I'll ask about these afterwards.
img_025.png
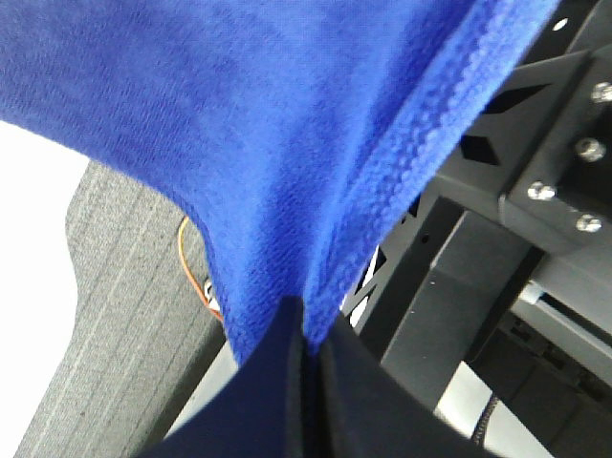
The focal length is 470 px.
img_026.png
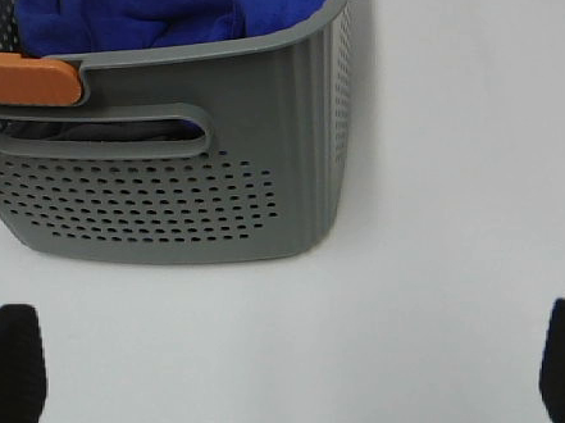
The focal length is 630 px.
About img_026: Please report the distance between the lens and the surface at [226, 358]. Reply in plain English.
The surface at [226, 358] is at a depth of 0.388 m.

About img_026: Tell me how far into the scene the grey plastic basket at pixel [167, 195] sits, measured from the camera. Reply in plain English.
The photo places the grey plastic basket at pixel [167, 195] at a depth of 0.360 m.

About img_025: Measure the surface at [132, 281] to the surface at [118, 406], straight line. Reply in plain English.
The distance of the surface at [132, 281] from the surface at [118, 406] is about 0.333 m.

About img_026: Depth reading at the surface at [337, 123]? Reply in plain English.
Relative to the camera, the surface at [337, 123] sits at a depth of 0.386 m.

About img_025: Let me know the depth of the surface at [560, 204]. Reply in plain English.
From the look of it, the surface at [560, 204] is 0.216 m from the camera.

